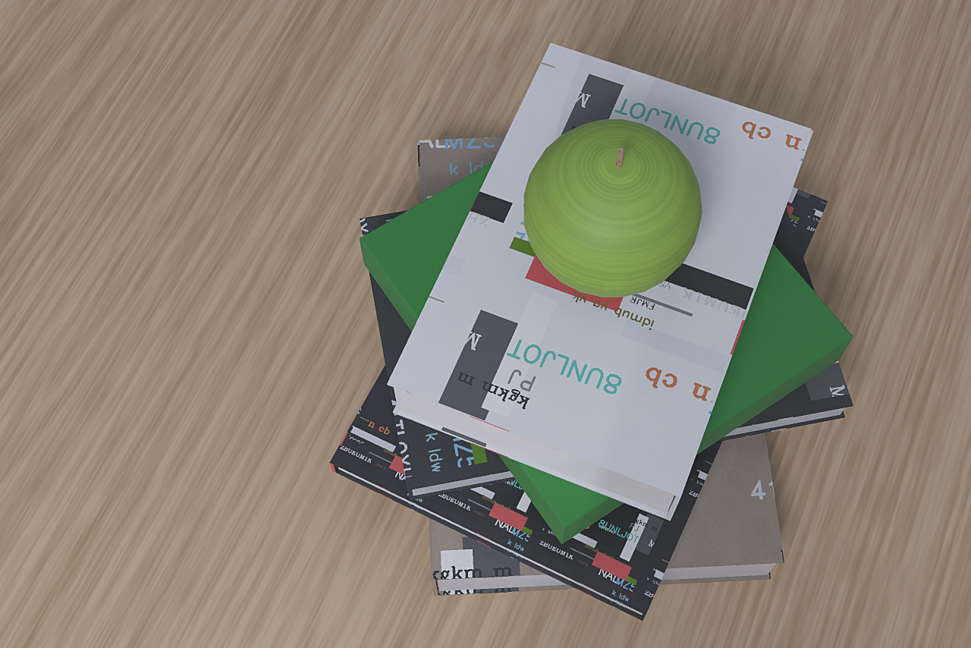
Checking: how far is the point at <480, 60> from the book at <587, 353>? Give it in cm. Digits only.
27.2
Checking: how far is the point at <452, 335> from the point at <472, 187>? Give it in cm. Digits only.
9.8
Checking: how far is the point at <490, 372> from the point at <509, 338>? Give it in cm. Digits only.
1.8
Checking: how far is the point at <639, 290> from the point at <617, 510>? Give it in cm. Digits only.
11.9
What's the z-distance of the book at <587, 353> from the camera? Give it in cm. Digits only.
52.8
